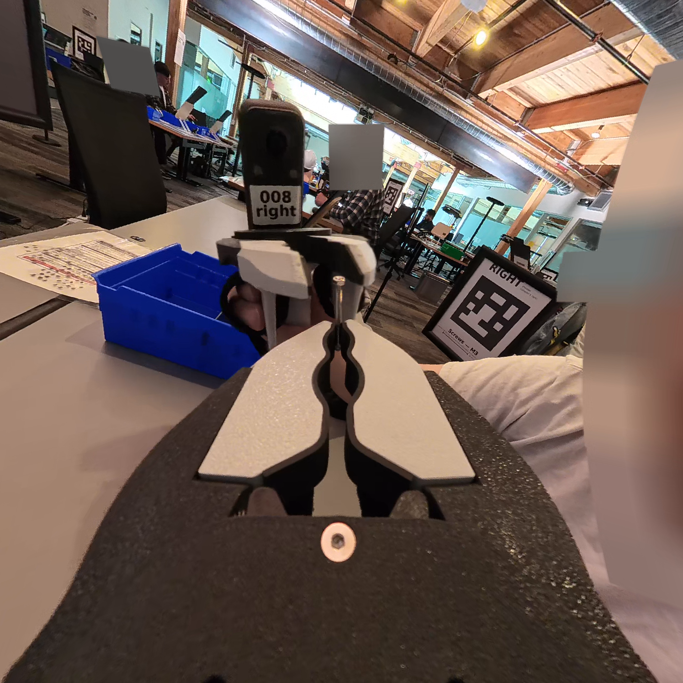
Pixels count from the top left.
In terms of distance to the camera, between point x=295, y=541 and point x=74, y=384 the larger belongs to point x=74, y=384.
As far as I can tell, point x=506, y=384 is 377 millimetres from the camera.
Point x=289, y=354 is at a depth of 103 millimetres.
The camera is separated from point x=368, y=322 by 2795 millimetres.
The 3D distance between point x=354, y=18 and point x=295, y=541 comes to 6260 millimetres.
Of point x=354, y=18 and point x=120, y=151, the more distant from the viewpoint is point x=354, y=18.
Between point x=506, y=384 and point x=289, y=354, the distance is 366 millimetres.
